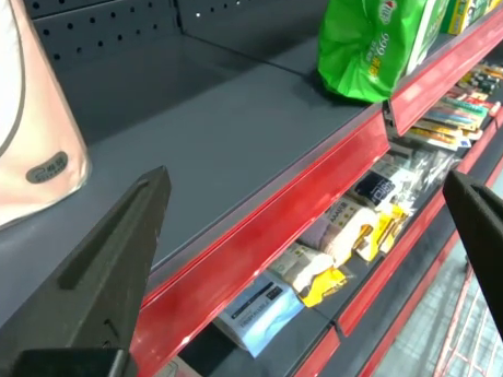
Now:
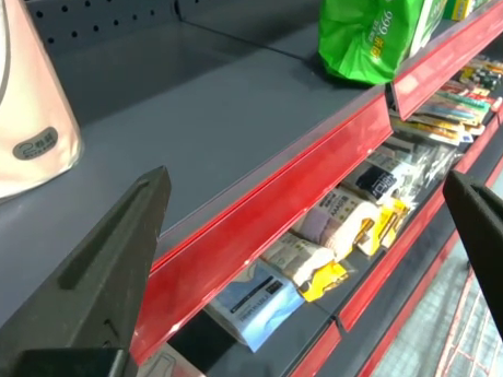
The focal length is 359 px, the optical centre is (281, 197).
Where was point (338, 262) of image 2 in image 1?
[337, 268]
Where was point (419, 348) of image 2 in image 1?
[417, 350]
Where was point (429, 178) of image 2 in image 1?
[427, 183]
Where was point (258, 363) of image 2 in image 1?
[257, 367]
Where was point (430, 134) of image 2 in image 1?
[428, 140]
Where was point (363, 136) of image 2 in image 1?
[362, 152]
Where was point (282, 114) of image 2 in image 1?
[283, 133]
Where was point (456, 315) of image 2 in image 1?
[454, 317]
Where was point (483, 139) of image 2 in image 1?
[482, 142]
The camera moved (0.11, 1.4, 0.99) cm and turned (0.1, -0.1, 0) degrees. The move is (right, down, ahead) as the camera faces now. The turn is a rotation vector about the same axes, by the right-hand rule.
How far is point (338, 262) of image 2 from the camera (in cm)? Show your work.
Match in image 1: (337, 268)
Lens distortion: small
Without the rotation = (337, 268) rotated by (-0.1, 0.1, 0) degrees = (338, 269)
Shift in y = 269 - 262 = 7 px, too small to triangulate
Estimated depth ≈ 67.6 cm
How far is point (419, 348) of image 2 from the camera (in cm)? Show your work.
Match in image 1: (417, 350)
Lens distortion: small
Without the rotation = (417, 350) rotated by (-0.1, 0.1, 0) degrees = (418, 351)
Shift in y = 351 - 348 = 3 px, too small to triangulate
Estimated depth ≈ 103.6 cm
